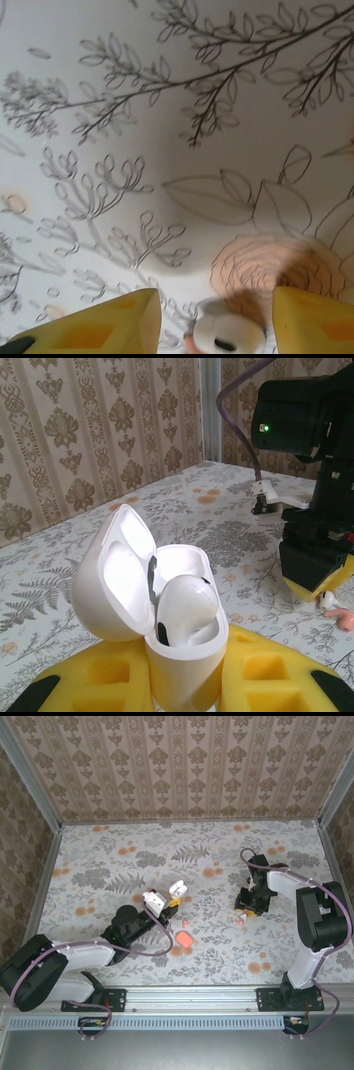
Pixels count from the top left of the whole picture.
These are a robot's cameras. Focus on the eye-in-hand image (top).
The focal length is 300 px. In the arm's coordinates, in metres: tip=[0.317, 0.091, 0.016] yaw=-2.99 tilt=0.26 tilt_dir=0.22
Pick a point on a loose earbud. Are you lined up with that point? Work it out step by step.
Loose earbud: at (230, 337)
Going straight down, the gripper lands at: (220, 287)
Error right in the image ≈ 0.005 m
Error up in the image ≈ -0.014 m
Image right, in the arm's axes = (cos(yaw), sin(yaw)) = (cos(-2.99), sin(-2.99)) = (-0.989, -0.151)
Image up, in the arm's axes = (-sin(yaw), cos(yaw)) = (0.151, -0.989)
Move = error right × image right + error up × image up = 0.005 × (-0.989, -0.151) + (-0.014) × (0.151, -0.989) = (-0.007, 0.013) m
Goal = tip + move = (0.317, 0.091) + (-0.007, 0.013) = (0.310, 0.104) m
Distance to move = √((-0.007)² + 0.013²) = 0.015 m
Lined up (within 0.02 m)? 0.015 < 0.02, so yes
